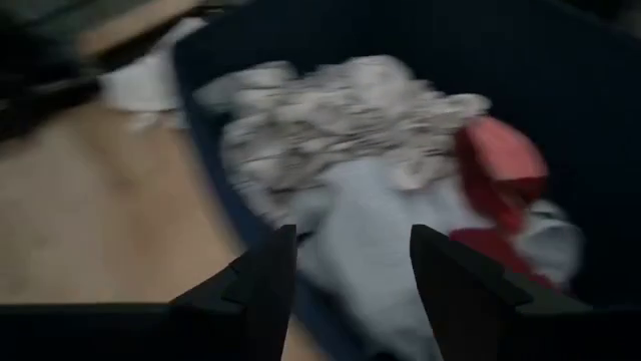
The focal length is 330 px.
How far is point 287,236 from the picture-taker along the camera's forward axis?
0.308 ft

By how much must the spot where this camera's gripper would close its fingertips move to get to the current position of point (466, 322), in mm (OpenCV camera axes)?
(21, 13, -38)

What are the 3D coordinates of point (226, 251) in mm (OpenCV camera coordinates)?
(-129, 94, 437)

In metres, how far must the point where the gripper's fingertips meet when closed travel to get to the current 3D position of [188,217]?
0.408

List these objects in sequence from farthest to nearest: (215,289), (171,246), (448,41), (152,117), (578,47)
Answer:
(152,117)
(171,246)
(448,41)
(578,47)
(215,289)

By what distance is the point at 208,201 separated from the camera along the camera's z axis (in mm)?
474

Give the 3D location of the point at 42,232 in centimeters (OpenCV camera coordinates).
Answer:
(-39.5, 7.1, 45.3)

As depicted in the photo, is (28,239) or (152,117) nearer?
(28,239)

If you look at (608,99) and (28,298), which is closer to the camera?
(608,99)

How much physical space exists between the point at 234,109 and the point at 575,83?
311 millimetres

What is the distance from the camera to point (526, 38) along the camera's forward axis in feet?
0.959

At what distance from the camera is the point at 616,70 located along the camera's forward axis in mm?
252

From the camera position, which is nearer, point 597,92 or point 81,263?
point 597,92

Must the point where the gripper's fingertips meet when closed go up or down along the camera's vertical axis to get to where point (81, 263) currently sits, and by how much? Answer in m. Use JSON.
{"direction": "down", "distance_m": 0.091}

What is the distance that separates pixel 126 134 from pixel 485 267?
59.5 centimetres

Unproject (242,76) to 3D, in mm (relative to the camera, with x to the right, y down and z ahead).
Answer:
(-80, -105, 324)

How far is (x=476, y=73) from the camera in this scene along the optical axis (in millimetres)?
346

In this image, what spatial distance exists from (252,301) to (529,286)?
0.180ft

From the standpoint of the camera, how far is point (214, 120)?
1.071 ft

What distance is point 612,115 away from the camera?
0.266 m

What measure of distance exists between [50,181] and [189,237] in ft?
0.826

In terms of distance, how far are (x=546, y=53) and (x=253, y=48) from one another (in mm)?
272

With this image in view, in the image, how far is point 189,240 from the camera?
0.445m

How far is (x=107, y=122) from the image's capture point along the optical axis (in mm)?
549

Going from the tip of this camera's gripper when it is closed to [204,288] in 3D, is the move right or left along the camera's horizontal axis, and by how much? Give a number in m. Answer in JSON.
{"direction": "left", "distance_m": 0.034}

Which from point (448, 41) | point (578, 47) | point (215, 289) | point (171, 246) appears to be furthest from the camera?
point (171, 246)

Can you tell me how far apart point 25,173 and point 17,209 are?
0.202 ft
